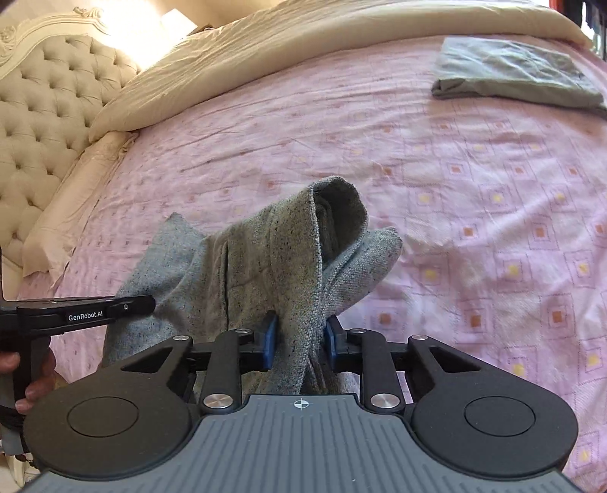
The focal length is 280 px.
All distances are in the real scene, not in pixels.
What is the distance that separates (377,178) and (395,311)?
162 mm

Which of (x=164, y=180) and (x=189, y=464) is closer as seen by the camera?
(x=189, y=464)

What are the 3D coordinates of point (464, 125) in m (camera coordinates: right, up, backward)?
(0.217, 0.172, -0.302)

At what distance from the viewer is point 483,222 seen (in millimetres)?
233

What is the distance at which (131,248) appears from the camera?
1.558 feet

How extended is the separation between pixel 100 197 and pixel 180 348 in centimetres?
95.1

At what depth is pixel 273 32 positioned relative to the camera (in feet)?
2.362

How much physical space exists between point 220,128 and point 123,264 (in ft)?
1.168

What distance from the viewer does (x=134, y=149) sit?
839 mm

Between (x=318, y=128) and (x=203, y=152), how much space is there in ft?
0.861

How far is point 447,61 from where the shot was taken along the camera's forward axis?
13.67 inches

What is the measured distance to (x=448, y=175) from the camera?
0.276 meters

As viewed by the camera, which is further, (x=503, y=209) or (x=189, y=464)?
(x=503, y=209)

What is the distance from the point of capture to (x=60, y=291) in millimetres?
581

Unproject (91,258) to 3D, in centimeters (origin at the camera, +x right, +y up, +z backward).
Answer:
(-50.8, -0.8, -55.1)

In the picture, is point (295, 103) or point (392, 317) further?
point (295, 103)

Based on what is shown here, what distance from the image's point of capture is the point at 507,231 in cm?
21.7
